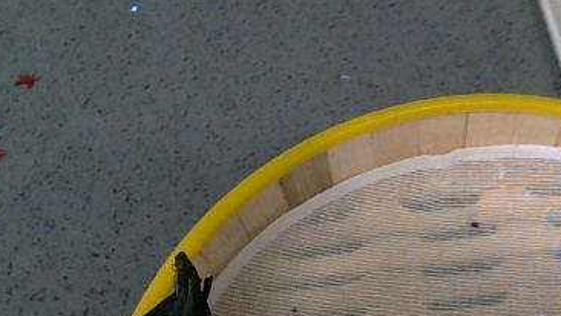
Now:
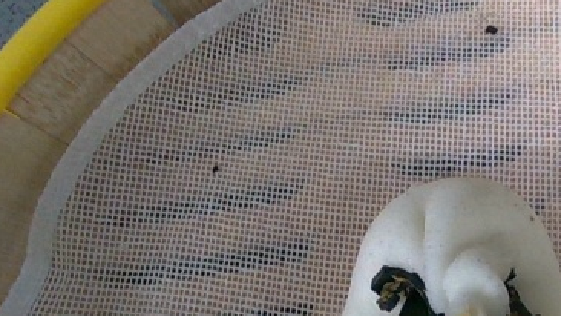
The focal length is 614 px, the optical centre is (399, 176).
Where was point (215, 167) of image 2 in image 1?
[305, 296]
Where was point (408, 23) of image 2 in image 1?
[431, 213]
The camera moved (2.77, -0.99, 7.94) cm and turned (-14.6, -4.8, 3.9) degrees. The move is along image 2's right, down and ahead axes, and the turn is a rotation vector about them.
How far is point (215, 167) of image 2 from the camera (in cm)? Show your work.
Match in image 1: (305, 296)
Lens distortion: small
Without the rotation = (305, 296) rotated by (14.6, 4.8, -3.9) degrees = (361, 142)
Shift in x = 361 - 215 = 146 px
Pixels from centre = 361 - 399 = -38 px
Depth = (focal length * move right - pixels from centre * move ahead) / shift = (614 * 2.77 - (-38) * 7.94) / 146 = (1700.78 - (-301.72)) / 146 = 2002.5 / 146 = 13.7 cm
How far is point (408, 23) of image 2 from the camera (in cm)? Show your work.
Match in image 1: (431, 213)
Lens distortion: small
Without the rotation = (431, 213) rotated by (14.6, 4.8, -3.9) degrees = (481, 50)
Shift in x = 481 - 408 = 73 px
Pixels from centre = 481 - 399 = 82 px
Depth = (focal length * move right - pixels from centre * move ahead) / shift = (614 * 2.77 - 82 * 7.94) / 73 = (1700.78 - 651.08) / 73 = 1049.7 / 73 = 14.4 cm
